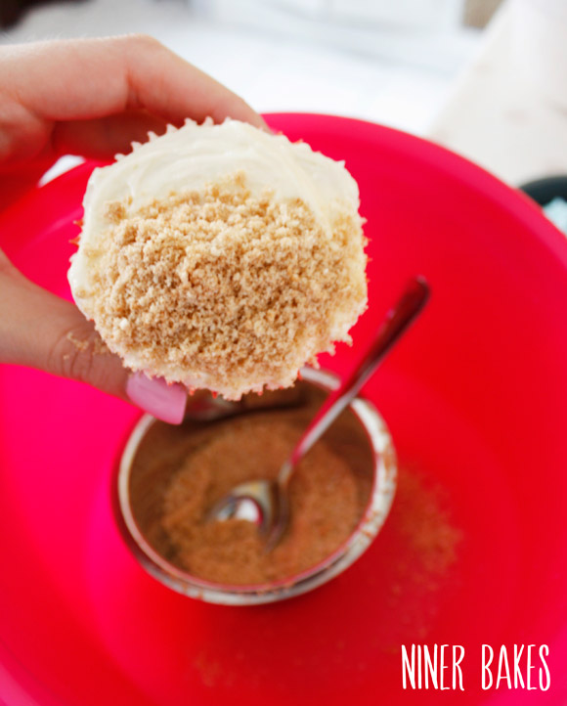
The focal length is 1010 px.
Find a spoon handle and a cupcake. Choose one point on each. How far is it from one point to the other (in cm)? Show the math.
Spoon handle: at (361, 371), depth ~ 30.4 cm
Cupcake: at (221, 257), depth ~ 23.2 cm
Difference in the image plane ~ 4.6 cm
Depth difference = 30.4 - 23.2 = 7.2 cm
Distance = sqrt(difference in the image plane**2 + depth difference**2) = sqrt(4.6**2 + 7.2**2) = 8.5 cm
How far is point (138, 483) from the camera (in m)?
0.309
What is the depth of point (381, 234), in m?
0.336
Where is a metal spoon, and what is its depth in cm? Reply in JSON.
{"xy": [320, 423], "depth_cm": 30.7}
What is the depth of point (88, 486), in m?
0.329
